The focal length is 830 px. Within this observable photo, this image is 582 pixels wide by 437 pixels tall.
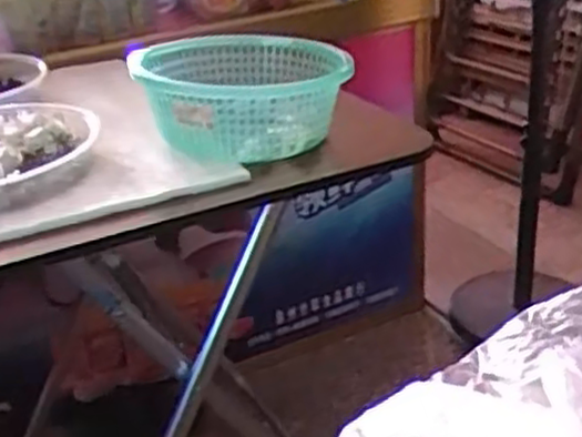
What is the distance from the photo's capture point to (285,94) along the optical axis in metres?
0.82

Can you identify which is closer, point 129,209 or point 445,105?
point 129,209

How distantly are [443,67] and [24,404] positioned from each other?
148.7cm

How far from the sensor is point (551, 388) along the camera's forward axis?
11.28 inches

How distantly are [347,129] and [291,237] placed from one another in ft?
2.35

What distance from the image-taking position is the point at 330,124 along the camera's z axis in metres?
0.95

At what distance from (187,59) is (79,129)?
6.70 inches

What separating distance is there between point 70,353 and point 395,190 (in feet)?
2.31

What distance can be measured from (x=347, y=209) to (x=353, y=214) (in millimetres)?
24

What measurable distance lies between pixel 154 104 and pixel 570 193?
1.67 metres

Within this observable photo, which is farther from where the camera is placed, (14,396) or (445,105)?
(445,105)

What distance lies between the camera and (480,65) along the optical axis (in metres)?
2.33

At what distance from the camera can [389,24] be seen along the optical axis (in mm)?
1519

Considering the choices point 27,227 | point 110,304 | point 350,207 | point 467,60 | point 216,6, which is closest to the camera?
point 27,227

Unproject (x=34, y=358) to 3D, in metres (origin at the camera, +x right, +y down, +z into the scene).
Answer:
(-0.438, 0.240, 1.407)

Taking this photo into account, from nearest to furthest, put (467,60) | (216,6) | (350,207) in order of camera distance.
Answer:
(216,6), (350,207), (467,60)

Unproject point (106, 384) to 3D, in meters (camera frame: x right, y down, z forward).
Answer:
(-0.339, 0.305, 1.517)

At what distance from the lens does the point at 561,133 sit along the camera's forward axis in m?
2.14

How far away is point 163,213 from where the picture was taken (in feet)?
2.61

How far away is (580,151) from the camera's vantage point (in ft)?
7.43

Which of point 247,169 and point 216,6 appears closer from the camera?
point 247,169

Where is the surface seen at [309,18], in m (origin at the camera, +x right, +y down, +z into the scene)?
(0.033, -0.353, 1.460)

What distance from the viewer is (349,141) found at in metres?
0.91
